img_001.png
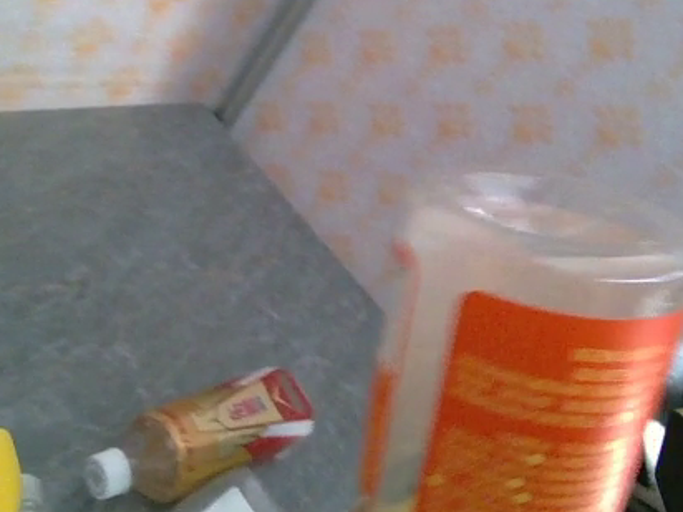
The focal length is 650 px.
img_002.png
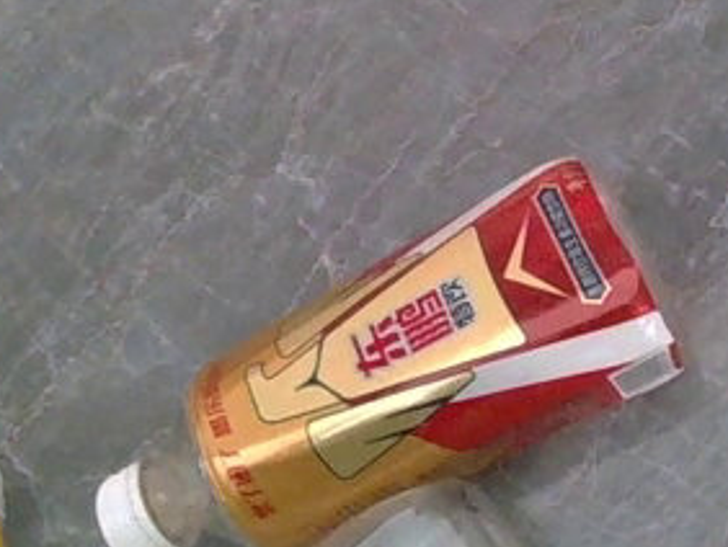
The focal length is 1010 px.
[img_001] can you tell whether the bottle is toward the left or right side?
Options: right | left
left
